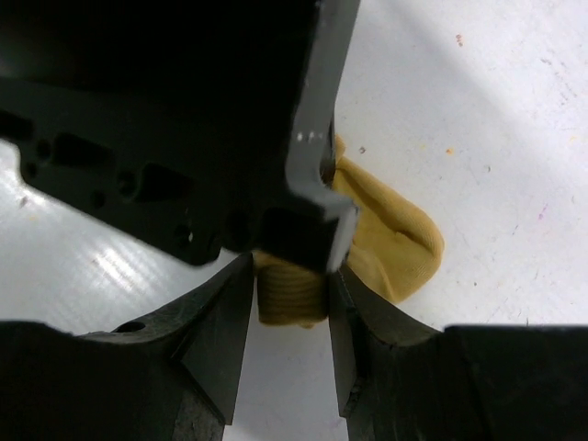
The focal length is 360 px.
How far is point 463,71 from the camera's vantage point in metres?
0.18

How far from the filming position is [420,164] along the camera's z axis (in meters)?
0.17

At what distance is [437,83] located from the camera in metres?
0.17

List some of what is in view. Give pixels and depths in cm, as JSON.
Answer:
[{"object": "sock", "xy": [393, 241], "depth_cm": 15.4}]

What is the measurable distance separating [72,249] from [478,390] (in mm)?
158

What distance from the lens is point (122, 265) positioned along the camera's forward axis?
0.485ft

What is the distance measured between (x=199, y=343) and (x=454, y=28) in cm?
18.4

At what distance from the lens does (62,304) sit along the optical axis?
14.4 centimetres

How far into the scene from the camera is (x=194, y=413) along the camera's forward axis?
74 mm

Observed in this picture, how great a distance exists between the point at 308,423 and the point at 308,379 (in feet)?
0.06

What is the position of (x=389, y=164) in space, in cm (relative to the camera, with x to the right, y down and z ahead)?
(4.1, -2.5, 16.8)

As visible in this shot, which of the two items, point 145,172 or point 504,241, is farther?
point 504,241

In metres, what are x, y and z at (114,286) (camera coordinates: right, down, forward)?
(-0.077, 0.028, 0.147)

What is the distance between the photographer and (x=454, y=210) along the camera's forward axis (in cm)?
17.1

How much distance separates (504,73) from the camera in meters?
0.18

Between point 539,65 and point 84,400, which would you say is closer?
point 84,400

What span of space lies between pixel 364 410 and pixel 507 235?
0.475 feet

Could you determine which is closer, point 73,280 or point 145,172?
point 145,172
